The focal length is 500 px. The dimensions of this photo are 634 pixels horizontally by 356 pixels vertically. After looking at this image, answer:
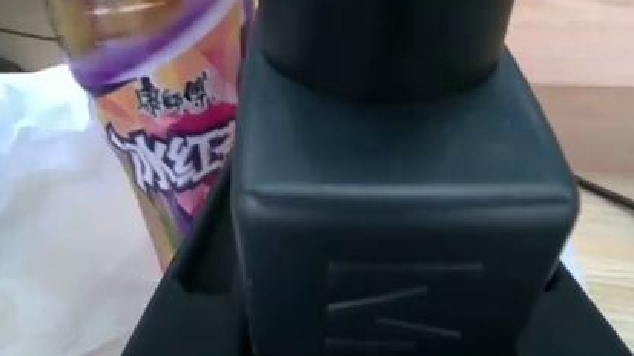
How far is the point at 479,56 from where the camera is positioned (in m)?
0.06

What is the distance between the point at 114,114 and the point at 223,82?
0.04 metres

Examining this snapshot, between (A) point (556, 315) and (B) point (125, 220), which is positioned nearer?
(A) point (556, 315)

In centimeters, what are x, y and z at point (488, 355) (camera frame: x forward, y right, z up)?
(6.9, 2.3, -2.4)

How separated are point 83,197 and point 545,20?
14.25 inches

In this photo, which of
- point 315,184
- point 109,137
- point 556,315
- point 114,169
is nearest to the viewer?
point 315,184

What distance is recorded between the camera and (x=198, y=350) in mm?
70

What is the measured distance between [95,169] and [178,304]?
18.7 centimetres

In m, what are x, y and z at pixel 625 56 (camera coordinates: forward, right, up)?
(0.397, 0.248, 0.098)

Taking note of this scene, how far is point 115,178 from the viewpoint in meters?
0.24

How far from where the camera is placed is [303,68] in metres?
0.06

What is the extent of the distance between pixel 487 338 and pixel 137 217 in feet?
0.73

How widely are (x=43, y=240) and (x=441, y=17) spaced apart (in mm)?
249

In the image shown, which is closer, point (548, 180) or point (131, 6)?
point (548, 180)

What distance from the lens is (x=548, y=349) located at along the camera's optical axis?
0.237ft

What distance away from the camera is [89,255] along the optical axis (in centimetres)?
26.1

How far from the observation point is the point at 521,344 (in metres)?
0.07

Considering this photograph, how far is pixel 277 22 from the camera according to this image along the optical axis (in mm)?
63

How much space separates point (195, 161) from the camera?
16.5cm

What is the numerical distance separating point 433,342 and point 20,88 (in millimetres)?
214

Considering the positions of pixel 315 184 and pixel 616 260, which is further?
pixel 616 260

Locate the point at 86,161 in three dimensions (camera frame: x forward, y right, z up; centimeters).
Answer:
(23.8, -11.0, 0.8)

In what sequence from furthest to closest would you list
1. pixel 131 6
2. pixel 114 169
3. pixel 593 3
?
pixel 593 3 > pixel 114 169 > pixel 131 6
